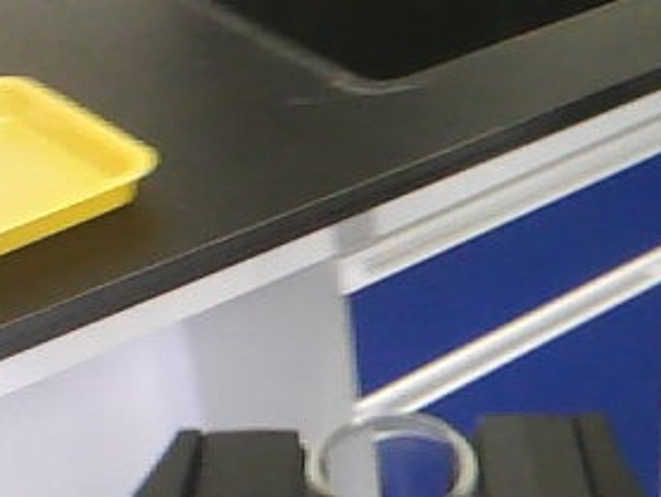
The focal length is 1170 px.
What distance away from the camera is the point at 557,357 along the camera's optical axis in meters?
1.102

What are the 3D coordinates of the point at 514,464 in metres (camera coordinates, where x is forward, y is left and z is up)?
(0.110, -0.017, -0.020)

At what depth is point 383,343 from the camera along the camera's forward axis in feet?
3.160

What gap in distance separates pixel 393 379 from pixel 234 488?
88.2cm

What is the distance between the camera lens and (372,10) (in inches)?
56.86

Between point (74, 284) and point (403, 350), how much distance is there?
0.310m

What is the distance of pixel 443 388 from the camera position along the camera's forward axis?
40.28 inches

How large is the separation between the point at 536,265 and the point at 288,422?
26.1 cm

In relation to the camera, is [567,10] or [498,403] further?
[567,10]

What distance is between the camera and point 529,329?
1.063 metres

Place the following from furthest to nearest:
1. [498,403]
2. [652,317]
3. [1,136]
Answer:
[652,317], [498,403], [1,136]

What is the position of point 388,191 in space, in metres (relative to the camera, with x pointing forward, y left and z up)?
(0.878, -0.044, 0.043)

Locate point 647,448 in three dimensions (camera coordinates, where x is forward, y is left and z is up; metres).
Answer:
(1.254, -0.341, -0.214)

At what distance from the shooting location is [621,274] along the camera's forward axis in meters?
1.109

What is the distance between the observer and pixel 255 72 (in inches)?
41.47

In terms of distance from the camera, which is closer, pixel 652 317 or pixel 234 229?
pixel 234 229

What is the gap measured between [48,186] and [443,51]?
75.9 centimetres

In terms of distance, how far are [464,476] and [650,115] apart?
3.185 ft

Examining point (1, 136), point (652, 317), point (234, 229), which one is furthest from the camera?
point (652, 317)

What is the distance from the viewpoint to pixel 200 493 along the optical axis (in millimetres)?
111

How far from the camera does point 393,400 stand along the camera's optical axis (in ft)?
3.237

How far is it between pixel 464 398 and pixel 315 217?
283mm
